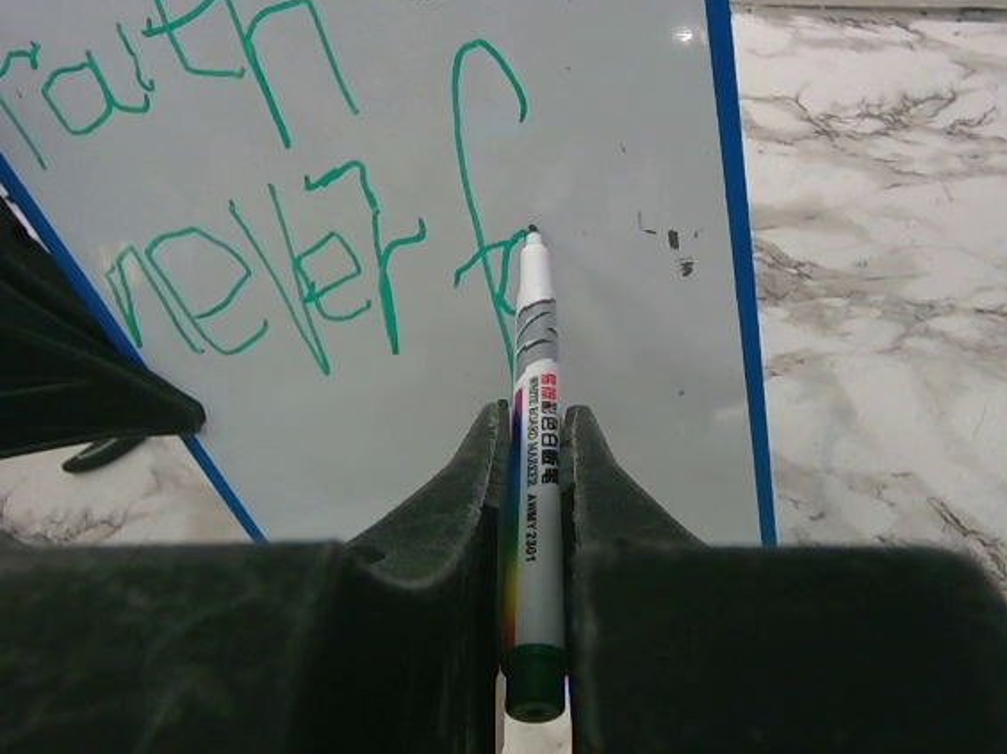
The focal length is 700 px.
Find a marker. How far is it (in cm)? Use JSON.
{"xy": [532, 508], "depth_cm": 10.9}
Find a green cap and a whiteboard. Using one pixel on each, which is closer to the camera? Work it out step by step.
Green cap: pixel (537, 665), depth ~ 8.8 cm
Whiteboard: pixel (291, 116), depth ~ 18.4 cm
Depths: 8.8 < 18.4
Closer: green cap
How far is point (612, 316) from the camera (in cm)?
21.0
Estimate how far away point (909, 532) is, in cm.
30.3
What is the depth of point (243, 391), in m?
0.242
